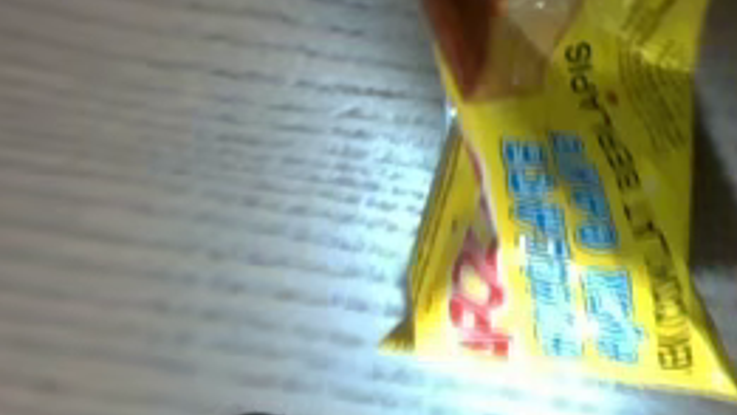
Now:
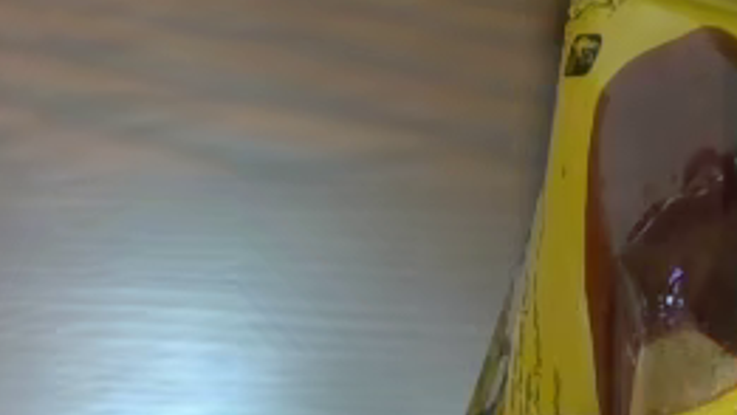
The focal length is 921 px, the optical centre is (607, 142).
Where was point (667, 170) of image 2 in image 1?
moved
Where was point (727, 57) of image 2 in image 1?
moved
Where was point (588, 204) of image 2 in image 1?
moved
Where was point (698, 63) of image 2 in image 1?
moved
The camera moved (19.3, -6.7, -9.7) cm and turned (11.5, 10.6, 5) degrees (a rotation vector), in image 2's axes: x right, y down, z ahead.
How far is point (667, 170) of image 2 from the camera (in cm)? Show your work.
Same point in image 1: it moved, so can't triangulate
Depth by eye: about 10.0 cm
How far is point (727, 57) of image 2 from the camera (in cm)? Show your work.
Same point in image 1: it moved, so can't triangulate
Depth by eye: about 10.2 cm
